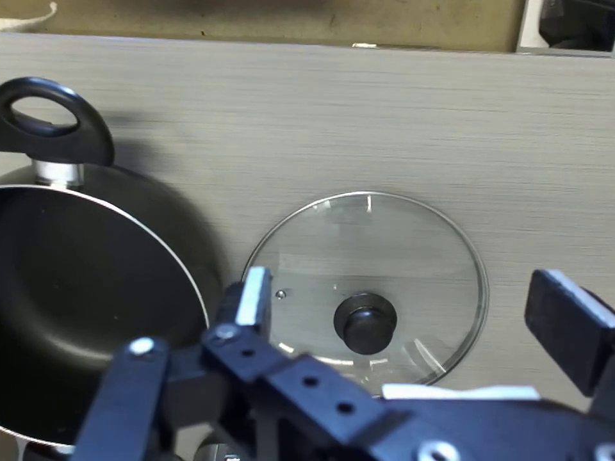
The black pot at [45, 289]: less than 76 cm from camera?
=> Yes
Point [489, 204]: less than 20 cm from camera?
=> No
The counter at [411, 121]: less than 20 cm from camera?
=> No
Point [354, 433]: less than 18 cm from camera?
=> Yes
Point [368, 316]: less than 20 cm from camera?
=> No
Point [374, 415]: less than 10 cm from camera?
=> Yes
